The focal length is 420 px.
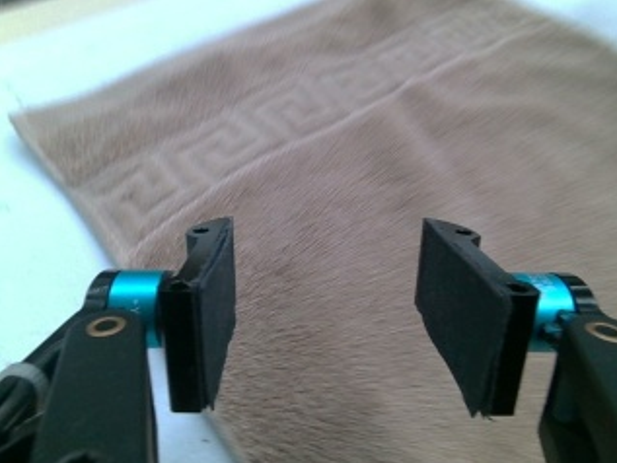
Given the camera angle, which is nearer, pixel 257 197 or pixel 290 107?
pixel 257 197

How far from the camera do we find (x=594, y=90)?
0.28 m

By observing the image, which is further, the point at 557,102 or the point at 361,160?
the point at 557,102

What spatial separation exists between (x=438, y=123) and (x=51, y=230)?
202mm

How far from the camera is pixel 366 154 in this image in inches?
8.63

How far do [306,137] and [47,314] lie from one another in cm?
14.3

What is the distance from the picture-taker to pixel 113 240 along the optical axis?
0.568 feet

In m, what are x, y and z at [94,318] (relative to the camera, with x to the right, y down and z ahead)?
(-0.036, 0.015, 0.069)

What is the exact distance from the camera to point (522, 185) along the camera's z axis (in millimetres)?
219

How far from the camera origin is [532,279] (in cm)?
8.3

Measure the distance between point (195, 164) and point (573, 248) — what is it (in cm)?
18.1

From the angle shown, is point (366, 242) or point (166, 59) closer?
point (366, 242)

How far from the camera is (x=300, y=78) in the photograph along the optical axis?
249 mm

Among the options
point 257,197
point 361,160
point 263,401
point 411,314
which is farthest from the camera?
point 361,160

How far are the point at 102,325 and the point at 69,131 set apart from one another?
0.576ft

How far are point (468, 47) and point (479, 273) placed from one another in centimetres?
25.9

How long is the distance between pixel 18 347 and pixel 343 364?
0.383 feet

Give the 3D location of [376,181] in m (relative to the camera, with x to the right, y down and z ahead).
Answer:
(0.033, -0.024, 0.209)

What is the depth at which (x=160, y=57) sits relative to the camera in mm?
247

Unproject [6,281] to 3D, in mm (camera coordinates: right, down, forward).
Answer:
(-117, 19, 157)

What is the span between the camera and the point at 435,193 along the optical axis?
209mm

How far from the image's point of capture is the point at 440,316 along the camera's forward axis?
0.10 meters

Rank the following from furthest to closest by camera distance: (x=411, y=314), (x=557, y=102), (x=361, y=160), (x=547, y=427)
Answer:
1. (x=557, y=102)
2. (x=361, y=160)
3. (x=411, y=314)
4. (x=547, y=427)
